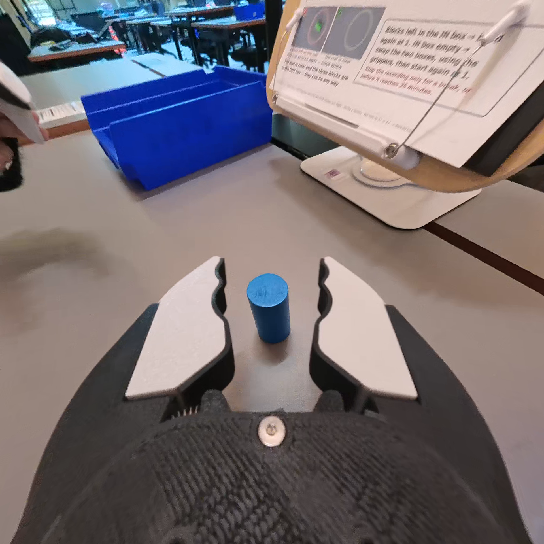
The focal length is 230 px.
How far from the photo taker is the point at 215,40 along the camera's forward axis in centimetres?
280.7

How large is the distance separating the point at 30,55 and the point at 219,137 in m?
2.870

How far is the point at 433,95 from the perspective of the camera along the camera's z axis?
170mm

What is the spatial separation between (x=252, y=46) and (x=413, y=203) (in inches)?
157.15

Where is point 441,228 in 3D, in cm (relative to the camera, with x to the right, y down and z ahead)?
(20.3, -5.2, 27.3)

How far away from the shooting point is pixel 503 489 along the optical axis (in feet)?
0.147

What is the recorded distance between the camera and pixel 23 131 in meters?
0.212

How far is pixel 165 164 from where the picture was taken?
0.368 m

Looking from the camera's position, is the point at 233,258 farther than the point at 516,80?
Yes

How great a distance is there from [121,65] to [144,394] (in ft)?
5.670

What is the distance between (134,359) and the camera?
6.9 centimetres

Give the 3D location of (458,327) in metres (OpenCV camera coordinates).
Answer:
(0.159, 0.047, 0.195)

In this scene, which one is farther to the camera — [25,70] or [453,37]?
[25,70]

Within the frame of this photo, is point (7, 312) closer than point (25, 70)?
Yes

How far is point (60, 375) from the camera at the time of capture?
194 millimetres

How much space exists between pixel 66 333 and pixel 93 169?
380 mm

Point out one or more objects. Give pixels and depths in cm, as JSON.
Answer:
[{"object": "grey table", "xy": [118, 223], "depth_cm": 32.8}, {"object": "blue cylinder block", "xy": [268, 307], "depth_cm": 15.2}, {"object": "white stand", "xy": [391, 182], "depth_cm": 32.7}]

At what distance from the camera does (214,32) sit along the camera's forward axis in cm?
279.6
